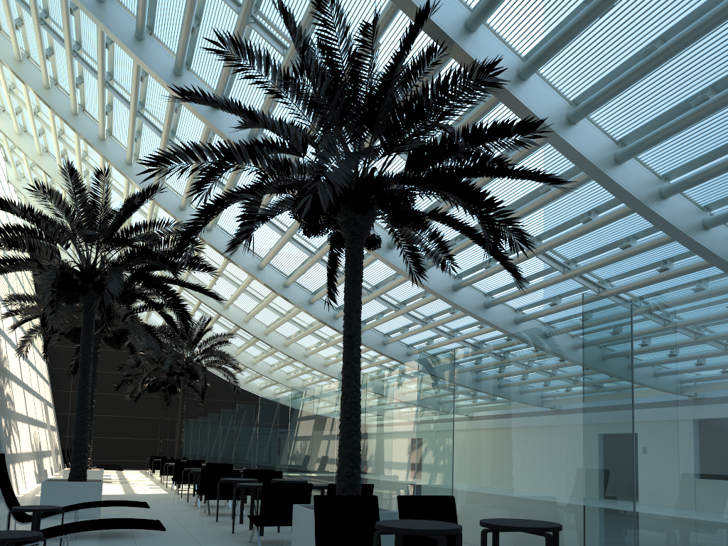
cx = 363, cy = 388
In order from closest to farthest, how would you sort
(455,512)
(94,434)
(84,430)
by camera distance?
1. (455,512)
2. (84,430)
3. (94,434)

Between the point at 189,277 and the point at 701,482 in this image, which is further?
the point at 189,277

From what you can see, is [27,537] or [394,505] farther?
[394,505]

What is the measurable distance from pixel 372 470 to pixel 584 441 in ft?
17.5

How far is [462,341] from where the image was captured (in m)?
18.7

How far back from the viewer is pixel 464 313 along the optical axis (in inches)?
603

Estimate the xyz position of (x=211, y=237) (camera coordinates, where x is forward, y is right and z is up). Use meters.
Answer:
(18.95, -4.66, 4.60)

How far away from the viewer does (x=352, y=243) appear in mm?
7926

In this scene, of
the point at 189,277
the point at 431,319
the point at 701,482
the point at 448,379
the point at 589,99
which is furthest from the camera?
the point at 189,277

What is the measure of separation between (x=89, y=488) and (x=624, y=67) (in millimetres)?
10774

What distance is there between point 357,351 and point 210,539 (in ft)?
11.8

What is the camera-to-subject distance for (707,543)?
4.36m

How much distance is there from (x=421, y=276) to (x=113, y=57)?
33.2 feet

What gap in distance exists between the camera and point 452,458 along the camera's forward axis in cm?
762

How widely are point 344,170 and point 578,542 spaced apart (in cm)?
419

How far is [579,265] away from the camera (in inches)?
501

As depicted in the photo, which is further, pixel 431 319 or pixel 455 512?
pixel 431 319

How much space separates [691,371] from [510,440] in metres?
2.28

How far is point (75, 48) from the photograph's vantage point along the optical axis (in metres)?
15.1

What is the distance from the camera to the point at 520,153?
9826mm

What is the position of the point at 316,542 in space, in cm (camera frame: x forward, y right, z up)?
(611, -47, -152)

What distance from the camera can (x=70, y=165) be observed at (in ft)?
35.3

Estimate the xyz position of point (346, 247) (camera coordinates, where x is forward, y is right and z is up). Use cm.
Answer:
(800, -22, 181)
